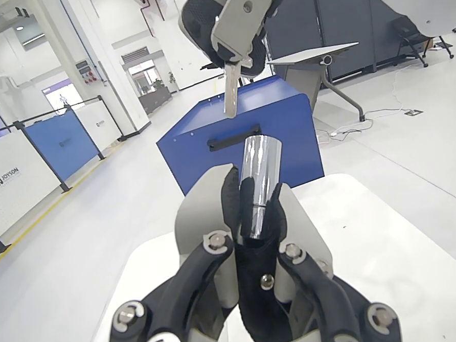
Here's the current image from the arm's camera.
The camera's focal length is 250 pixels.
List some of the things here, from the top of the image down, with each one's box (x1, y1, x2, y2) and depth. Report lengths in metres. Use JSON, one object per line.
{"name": "black office chair", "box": [391, 16, 454, 67], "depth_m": 3.494}
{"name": "white folding table", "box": [269, 42, 365, 122], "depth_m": 2.448}
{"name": "blue box", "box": [157, 76, 324, 195], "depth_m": 0.634}
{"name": "white partition panel", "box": [75, 101, 121, 151], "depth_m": 5.092}
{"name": "blue partition panel", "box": [26, 111, 97, 180], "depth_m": 4.018}

